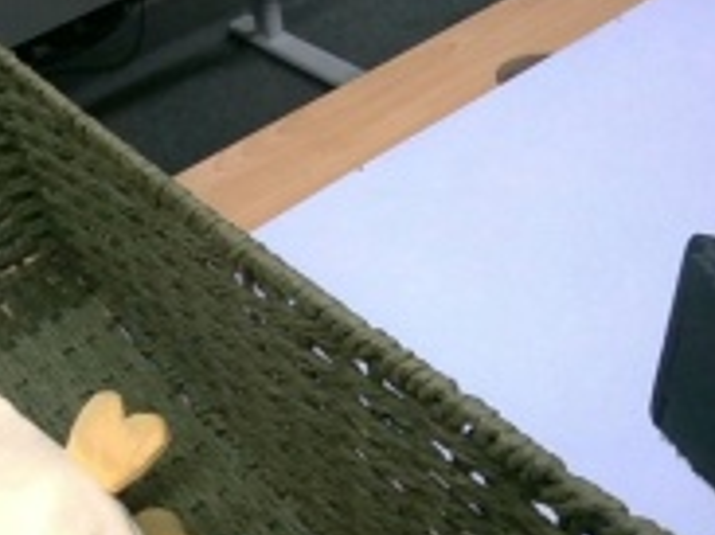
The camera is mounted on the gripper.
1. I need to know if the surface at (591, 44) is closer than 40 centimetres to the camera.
no
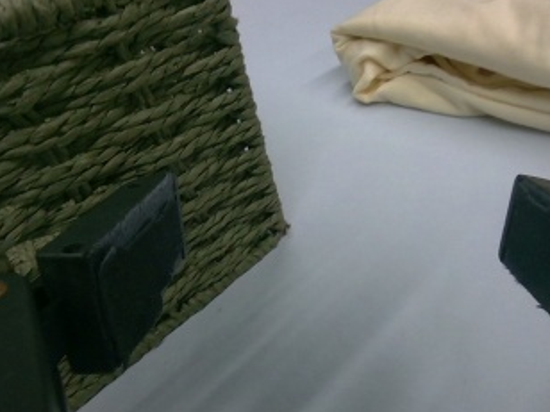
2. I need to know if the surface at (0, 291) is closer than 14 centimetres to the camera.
yes
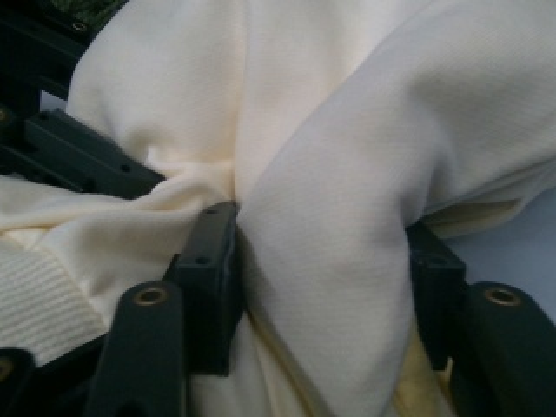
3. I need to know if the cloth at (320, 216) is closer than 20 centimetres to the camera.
yes
